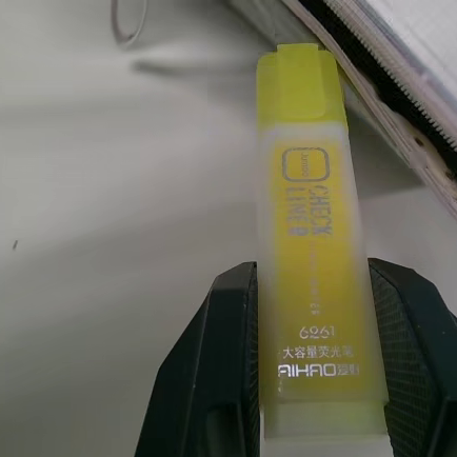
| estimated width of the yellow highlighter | 2.2 centimetres. |
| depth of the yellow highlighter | 7.7 centimetres. |
